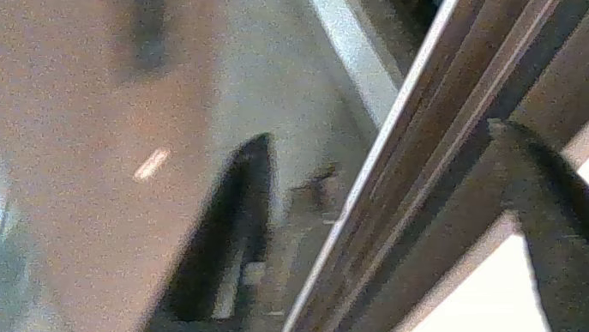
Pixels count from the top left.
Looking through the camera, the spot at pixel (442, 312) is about 0.478 m away.
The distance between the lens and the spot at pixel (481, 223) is 0.389 m.
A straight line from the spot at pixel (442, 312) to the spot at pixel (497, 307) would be 0.061 m long.
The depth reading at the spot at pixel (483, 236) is 0.392 m.
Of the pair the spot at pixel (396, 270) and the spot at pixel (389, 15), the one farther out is the spot at pixel (389, 15).
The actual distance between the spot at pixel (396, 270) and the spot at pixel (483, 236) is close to 0.125 m.
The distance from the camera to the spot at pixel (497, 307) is 0.428 m.
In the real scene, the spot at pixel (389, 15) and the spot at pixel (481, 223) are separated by 1.217 m, point to point.
